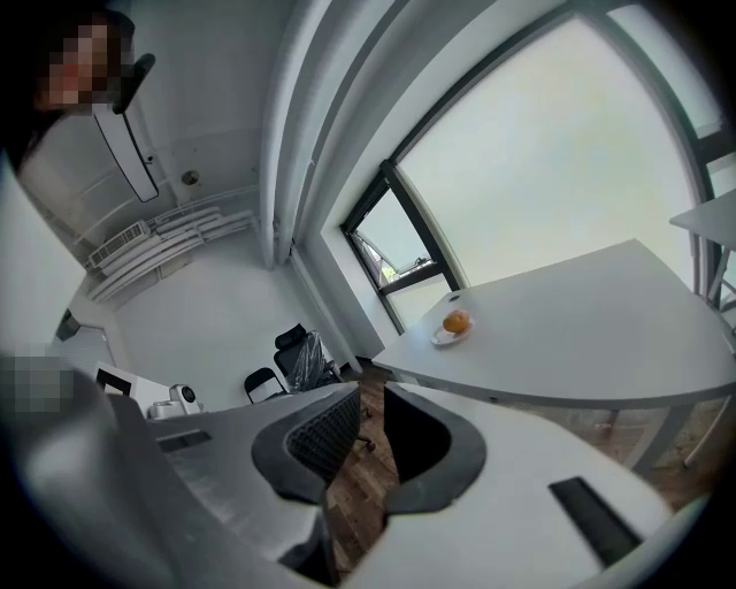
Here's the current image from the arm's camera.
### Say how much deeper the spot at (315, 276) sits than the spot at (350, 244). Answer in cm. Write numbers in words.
Fifty-four centimetres.

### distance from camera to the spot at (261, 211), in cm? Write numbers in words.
One hundred twenty-five centimetres.

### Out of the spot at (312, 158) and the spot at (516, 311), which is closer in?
The spot at (516, 311).

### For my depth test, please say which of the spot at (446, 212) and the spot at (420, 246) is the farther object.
The spot at (420, 246).

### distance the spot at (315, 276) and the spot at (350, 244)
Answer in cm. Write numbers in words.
Eighty-four centimetres.

